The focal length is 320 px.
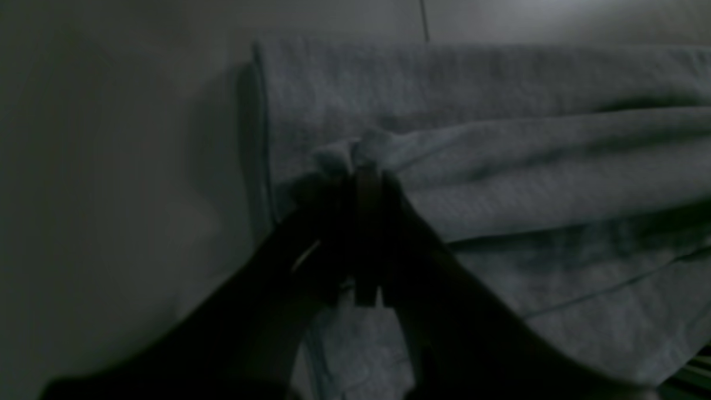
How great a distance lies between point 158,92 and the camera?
0.371 feet

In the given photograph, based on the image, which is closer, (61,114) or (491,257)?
(61,114)

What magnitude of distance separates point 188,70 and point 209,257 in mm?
68

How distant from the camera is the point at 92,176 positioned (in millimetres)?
108

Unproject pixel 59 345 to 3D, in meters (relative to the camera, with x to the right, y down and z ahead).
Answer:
(-0.097, 0.048, 0.104)

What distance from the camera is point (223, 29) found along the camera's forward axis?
118 millimetres

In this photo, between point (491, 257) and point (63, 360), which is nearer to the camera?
point (63, 360)

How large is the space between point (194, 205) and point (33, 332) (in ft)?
0.207

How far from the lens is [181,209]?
4.50 inches

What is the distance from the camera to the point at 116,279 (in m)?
0.109

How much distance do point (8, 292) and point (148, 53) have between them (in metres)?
0.090

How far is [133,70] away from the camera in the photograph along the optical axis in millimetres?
111

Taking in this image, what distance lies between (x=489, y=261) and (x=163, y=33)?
0.158 m

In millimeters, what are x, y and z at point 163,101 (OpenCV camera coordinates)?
(-67, -35, 113)

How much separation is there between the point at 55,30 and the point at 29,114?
29 mm

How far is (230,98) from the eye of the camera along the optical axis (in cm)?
11.9

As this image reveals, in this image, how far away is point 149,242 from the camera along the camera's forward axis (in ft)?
0.366

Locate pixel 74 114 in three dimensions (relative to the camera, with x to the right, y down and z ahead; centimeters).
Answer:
(-9.3, -2.8, 10.7)

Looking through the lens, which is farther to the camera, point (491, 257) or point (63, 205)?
point (491, 257)

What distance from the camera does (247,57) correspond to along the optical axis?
0.121 meters
